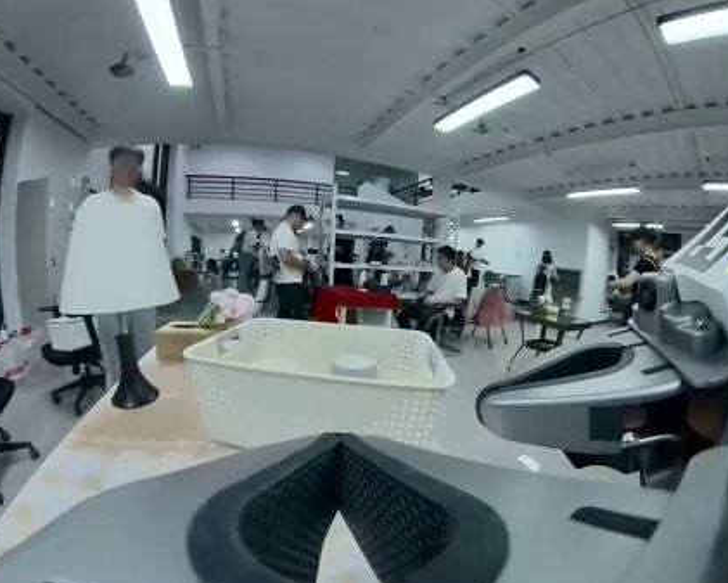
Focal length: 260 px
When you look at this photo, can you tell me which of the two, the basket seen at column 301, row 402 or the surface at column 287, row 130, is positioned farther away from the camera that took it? surface at column 287, row 130
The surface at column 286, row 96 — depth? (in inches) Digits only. 95.2
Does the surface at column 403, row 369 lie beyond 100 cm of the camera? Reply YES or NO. NO.
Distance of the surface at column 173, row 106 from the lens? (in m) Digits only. 2.254
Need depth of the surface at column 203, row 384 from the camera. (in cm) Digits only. 29.5
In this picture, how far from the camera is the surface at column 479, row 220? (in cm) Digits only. 518.1
